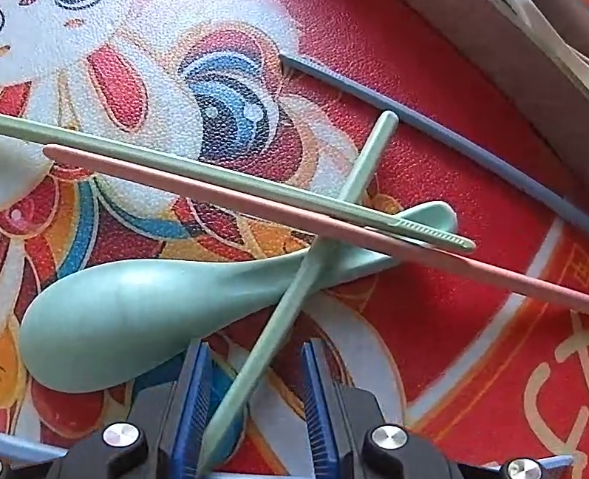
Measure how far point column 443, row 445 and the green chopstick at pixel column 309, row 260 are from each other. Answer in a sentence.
The estimated distance from the green chopstick at pixel column 309, row 260 to point column 443, row 445 is 79 millimetres.
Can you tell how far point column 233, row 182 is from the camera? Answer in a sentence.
The image puts point column 233, row 182 at a depth of 137 millimetres.
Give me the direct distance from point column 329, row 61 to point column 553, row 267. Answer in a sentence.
As the crow flies, point column 329, row 61 to point column 553, row 267 is 131 millimetres.
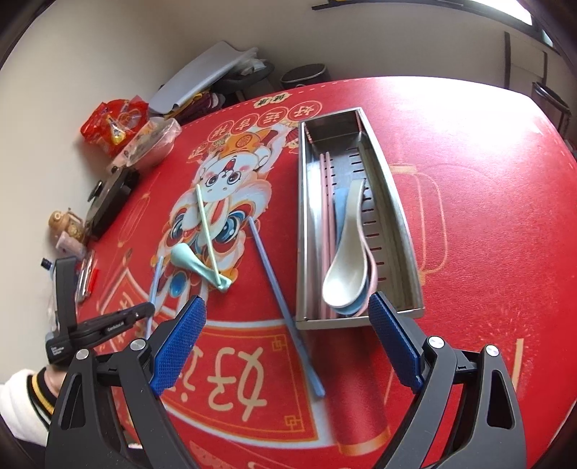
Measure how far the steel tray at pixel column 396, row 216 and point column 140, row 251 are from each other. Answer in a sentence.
The estimated distance from point column 140, row 251 to the steel tray at pixel column 396, row 216 is 426 millimetres.
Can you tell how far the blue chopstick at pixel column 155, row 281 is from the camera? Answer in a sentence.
The image puts the blue chopstick at pixel column 155, row 281 at a depth of 304 millimetres.
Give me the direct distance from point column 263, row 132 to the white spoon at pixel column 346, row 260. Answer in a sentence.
As the crow flies, point column 263, row 132 to the white spoon at pixel column 346, row 260 is 318 millimetres.
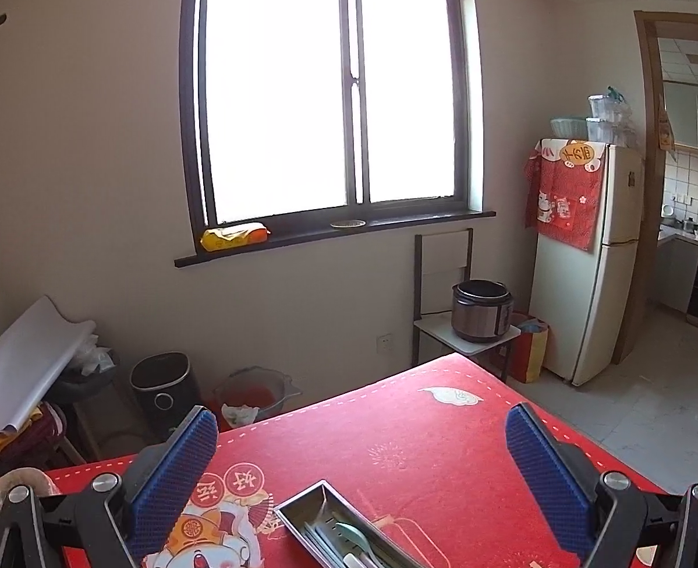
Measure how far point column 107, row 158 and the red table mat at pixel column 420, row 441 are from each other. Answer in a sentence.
The estimated distance from the red table mat at pixel column 420, row 441 to point column 107, row 158 is 1254 millimetres.
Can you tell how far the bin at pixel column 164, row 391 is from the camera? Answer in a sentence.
The image puts the bin at pixel column 164, row 391 at a depth of 1019 millimetres.
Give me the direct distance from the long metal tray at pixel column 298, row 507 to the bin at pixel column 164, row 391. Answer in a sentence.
As the crow flies, the long metal tray at pixel column 298, row 507 to the bin at pixel column 164, row 391 is 764 millimetres.
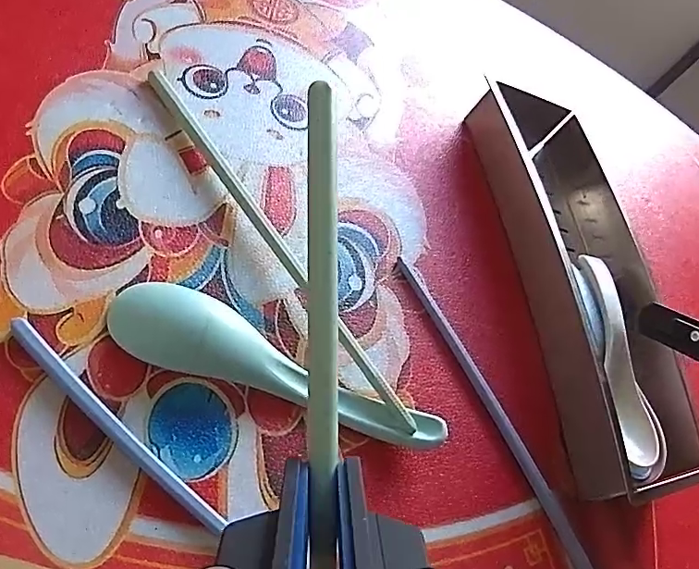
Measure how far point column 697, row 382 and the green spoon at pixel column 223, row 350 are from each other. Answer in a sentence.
The estimated distance from the green spoon at pixel column 223, row 350 to point column 697, row 382 is 370 millimetres.
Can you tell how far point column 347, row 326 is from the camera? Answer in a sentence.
The image puts point column 347, row 326 at a depth of 259 millimetres.
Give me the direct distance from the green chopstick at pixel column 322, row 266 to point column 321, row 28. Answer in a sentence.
As the crow flies, the green chopstick at pixel column 322, row 266 to point column 321, row 28 is 304 millimetres.
